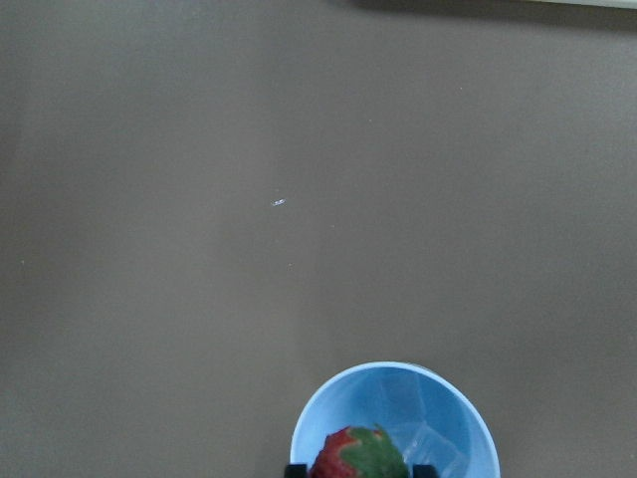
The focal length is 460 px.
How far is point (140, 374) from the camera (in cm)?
29.4
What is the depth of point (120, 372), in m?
0.298
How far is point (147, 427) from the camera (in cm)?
28.7
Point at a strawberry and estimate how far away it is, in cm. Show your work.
Position in the image: (359, 452)
Opposite edges: (319, 452), (399, 452)
Size in the image = 399 - 319 = 80 px
Physical size ≈ 2.5 cm
Distance = focal length × physical size / size in the image = 460 × 2.5 / 80 = 14.4 cm
